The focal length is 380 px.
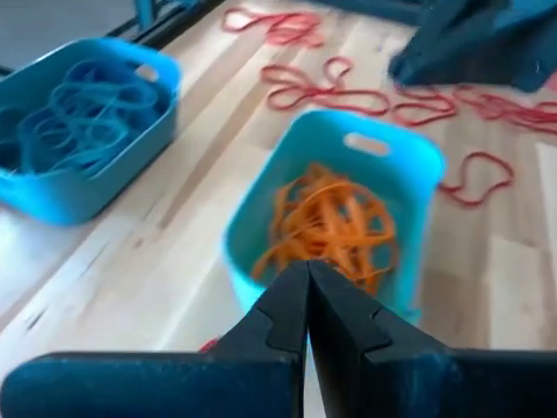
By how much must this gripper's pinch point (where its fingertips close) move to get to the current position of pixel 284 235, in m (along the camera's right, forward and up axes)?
(-0.005, 0.128, 0.004)

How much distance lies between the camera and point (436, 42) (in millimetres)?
150

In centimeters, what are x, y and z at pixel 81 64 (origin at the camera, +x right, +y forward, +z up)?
(-15.9, 30.0, 11.6)

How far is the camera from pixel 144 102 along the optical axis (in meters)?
0.305

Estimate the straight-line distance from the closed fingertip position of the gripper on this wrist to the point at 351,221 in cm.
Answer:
14.2

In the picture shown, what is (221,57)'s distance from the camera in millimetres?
421

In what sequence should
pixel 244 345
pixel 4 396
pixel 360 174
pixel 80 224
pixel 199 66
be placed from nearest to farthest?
pixel 4 396 < pixel 244 345 < pixel 80 224 < pixel 360 174 < pixel 199 66

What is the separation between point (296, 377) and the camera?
35 mm

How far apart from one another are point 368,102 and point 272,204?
19.8cm

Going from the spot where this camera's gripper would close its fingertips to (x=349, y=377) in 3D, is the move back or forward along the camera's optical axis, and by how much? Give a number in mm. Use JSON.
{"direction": "back", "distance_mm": 43}

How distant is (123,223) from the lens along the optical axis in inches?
10.36

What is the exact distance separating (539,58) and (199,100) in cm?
28.0

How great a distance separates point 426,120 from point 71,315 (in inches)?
13.53

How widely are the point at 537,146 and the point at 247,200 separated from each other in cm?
31.2

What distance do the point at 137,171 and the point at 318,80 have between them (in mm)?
222

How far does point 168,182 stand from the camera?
29.2cm

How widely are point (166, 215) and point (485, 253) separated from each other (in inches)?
9.16

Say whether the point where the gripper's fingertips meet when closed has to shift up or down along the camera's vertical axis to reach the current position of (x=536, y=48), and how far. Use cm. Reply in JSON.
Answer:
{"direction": "up", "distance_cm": 9.0}

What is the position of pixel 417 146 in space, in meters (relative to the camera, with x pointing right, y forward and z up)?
(0.095, 0.258, 0.042)

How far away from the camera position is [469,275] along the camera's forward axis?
259 mm

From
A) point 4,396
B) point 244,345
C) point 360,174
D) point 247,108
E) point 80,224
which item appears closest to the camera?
point 4,396

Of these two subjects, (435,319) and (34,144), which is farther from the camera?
(34,144)

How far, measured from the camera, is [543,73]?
0.547 ft

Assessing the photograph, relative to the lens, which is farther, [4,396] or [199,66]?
[199,66]

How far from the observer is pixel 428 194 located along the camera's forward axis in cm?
25.1

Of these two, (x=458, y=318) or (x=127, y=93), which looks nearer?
(x=458, y=318)

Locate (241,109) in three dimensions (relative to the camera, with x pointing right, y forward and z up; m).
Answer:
(-0.035, 0.361, 0.095)
